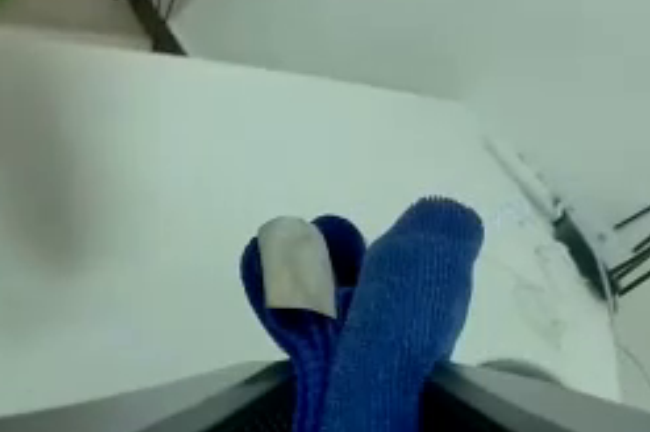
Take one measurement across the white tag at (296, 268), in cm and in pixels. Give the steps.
Actual size ≈ 1.8 cm
Edges: (265, 274), (329, 263)
Size in pixels = √((329 − 265)² + (274 − 263)²) = 65 px
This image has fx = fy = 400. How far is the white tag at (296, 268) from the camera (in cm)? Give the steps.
Distance from the camera = focal length × actual size ÷ size in pixels = 400 × 1.8 ÷ 65 = 11.1 cm
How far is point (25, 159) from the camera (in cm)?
16.8
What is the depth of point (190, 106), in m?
0.290
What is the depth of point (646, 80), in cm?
83.0
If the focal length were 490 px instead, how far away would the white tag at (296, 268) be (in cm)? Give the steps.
Distance from the camera = focal length × actual size ÷ size in pixels = 490 × 1.8 ÷ 65 = 13.6 cm
